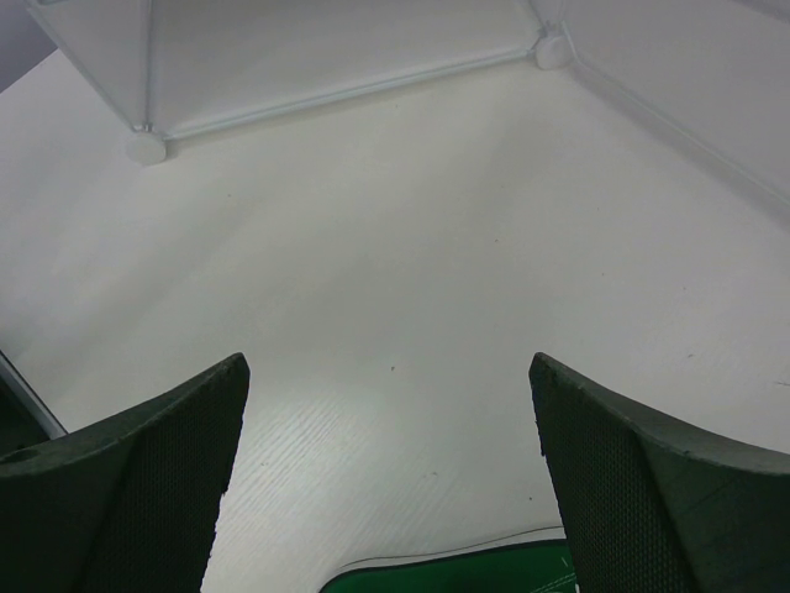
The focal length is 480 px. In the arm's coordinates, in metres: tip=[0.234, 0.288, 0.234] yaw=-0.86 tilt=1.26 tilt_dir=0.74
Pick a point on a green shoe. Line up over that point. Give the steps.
Green shoe: at (527, 562)
Going straight down, the gripper lands at: (422, 443)
Offset right in the picture: about 0.064 m
Offset up in the picture: about -0.075 m
Picture right, in the arm's axes = (cos(yaw), sin(yaw)) = (cos(-0.86), sin(-0.86)) = (0.652, -0.758)
Picture up, in the arm's axes = (-sin(yaw), cos(yaw)) = (0.758, 0.652)
Move = offset right * picture right + offset up * picture up = 0.064 * (0.652, -0.758) + (-0.075) * (0.758, 0.652) = (-0.015, -0.097) m
Goal = tip + move = (0.234, 0.288) + (-0.015, -0.097) = (0.219, 0.191) m
Distance to move = sqrt((-0.015)^2 + (-0.097)^2) = 0.098 m
Lined up already (within 0.02 m)? 0.098 >= 0.02, so no
